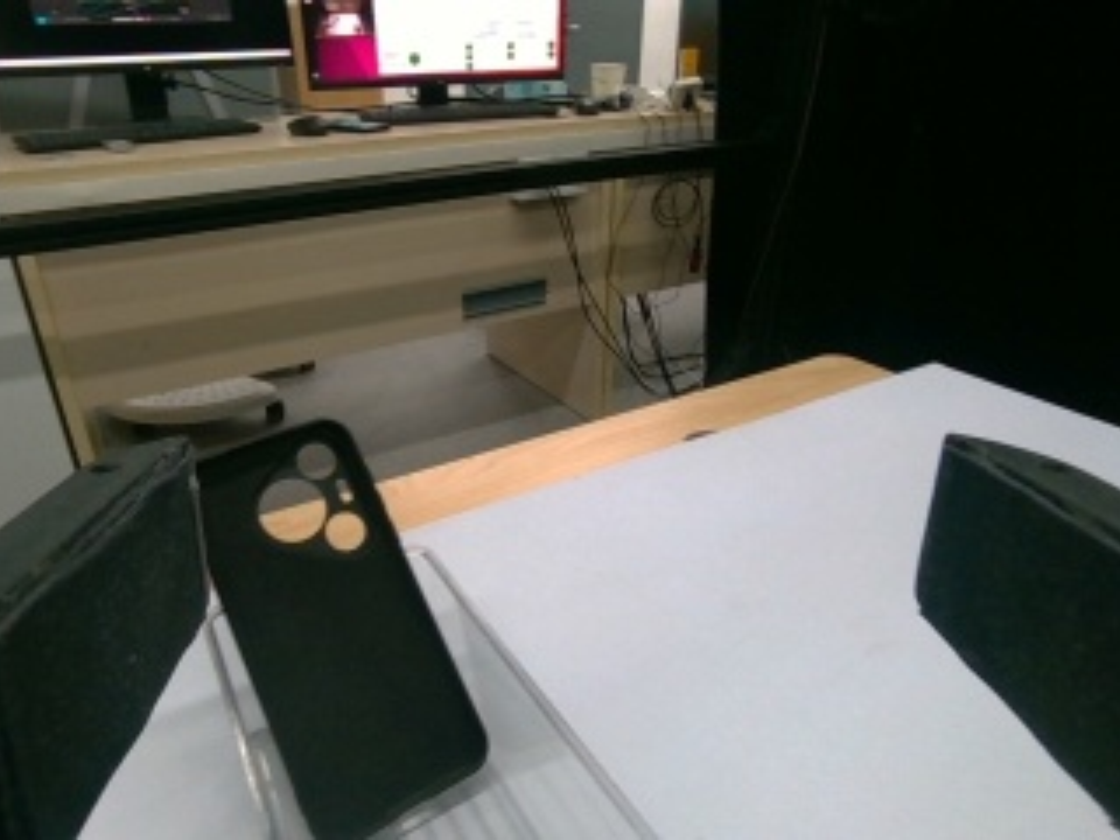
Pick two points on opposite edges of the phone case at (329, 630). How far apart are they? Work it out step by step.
Actual span: about 7.9 cm
Endpoints: (243, 664), (422, 594)
Span in pixels = sqrt((422 - 243)^2 + (664 - 594)^2) = 192 px
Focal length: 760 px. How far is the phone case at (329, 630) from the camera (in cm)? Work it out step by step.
Depth = focal length * actual span / span in pixels = 760 * 7.9 / 192 = 31.3 cm
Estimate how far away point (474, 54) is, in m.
1.771
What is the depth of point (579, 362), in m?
1.992
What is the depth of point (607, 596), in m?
0.425
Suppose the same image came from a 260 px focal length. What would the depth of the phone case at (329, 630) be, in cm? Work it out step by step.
Depth = focal length * actual span / span in pixels = 260 * 7.9 / 192 = 10.7 cm
